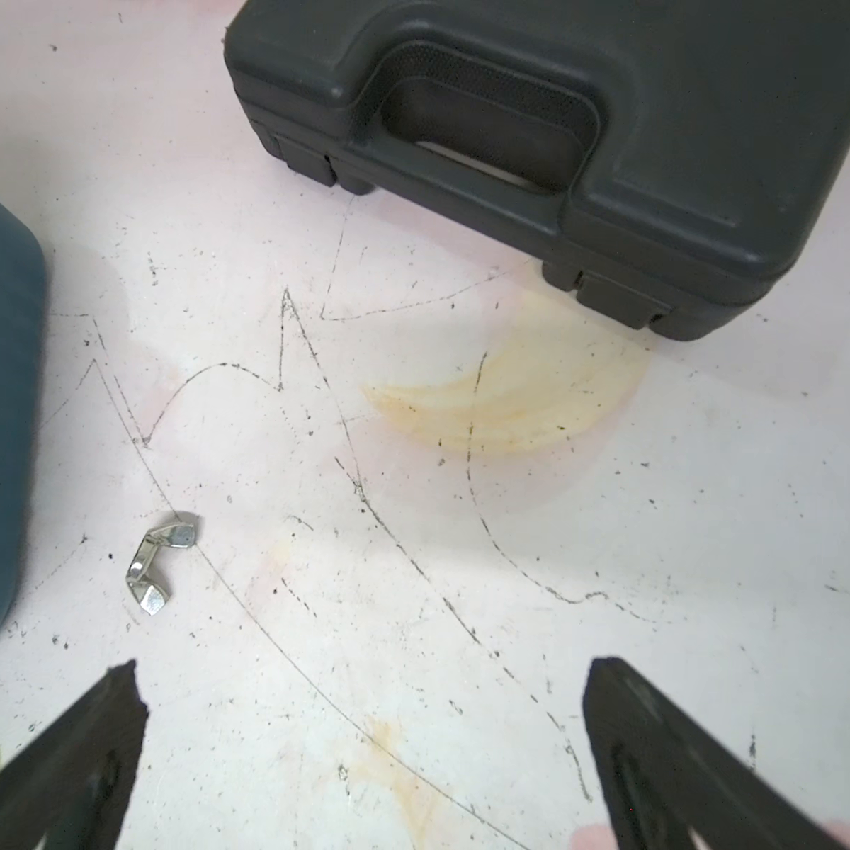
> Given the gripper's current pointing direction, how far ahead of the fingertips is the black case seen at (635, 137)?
Roughly 4.6 in ahead of the tips.
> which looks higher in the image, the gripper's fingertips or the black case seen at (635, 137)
In the image, the black case seen at (635, 137) appears higher than the gripper's fingertips.
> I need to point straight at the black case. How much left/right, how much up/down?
About 3.5 in right and 3.7 in up.
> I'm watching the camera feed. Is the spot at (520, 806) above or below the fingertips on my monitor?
The spot at (520, 806) appears below the fingertips in the image.
